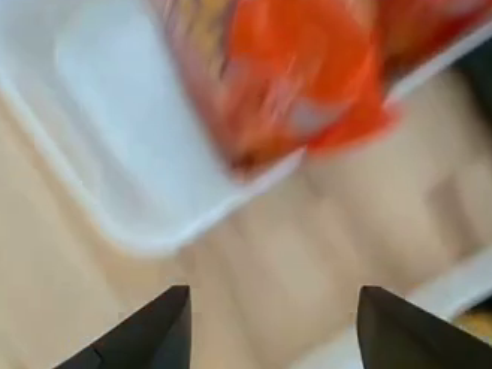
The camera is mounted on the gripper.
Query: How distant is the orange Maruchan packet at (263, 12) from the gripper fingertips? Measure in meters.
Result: 0.109 meters
